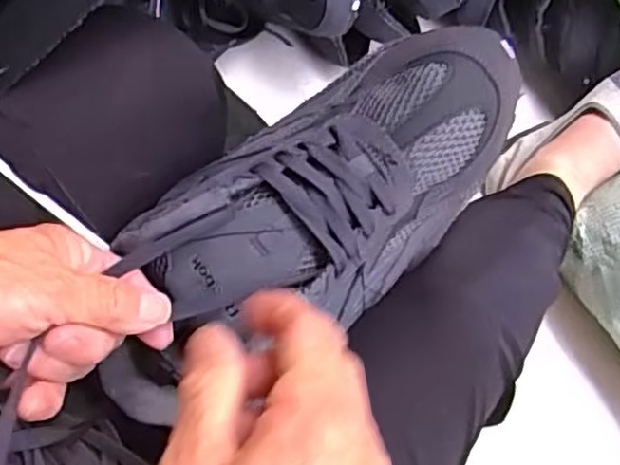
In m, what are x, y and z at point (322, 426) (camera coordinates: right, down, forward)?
(0.003, 0.055, 0.204)

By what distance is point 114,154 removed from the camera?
1.173ft

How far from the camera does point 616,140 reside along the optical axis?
67.4 centimetres

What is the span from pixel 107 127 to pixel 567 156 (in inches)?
18.36

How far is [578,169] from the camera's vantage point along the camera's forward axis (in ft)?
2.22

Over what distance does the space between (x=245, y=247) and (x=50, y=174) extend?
4.11 inches

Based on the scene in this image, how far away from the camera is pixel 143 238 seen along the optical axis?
1.056 ft

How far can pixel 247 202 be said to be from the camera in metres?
0.34

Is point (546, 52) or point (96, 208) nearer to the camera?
point (96, 208)

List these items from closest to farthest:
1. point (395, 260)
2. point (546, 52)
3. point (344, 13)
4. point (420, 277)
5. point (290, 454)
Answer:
point (290, 454)
point (395, 260)
point (420, 277)
point (344, 13)
point (546, 52)

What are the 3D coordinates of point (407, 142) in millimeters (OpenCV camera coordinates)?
(46, -42, 335)

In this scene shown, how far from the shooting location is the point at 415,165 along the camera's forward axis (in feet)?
1.11

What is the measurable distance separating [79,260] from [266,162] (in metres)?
0.10

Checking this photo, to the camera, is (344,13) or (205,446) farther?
(344,13)

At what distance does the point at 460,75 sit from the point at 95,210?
190 mm

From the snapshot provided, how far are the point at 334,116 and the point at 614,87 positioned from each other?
0.43 meters

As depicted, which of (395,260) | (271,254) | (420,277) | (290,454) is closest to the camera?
(290,454)

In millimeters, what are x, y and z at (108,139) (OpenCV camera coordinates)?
(-101, -47, 357)

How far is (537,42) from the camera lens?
2.584 feet

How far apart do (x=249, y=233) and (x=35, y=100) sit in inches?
4.95

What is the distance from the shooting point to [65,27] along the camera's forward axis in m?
0.34

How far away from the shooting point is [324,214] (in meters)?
0.33

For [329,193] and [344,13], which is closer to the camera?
[329,193]
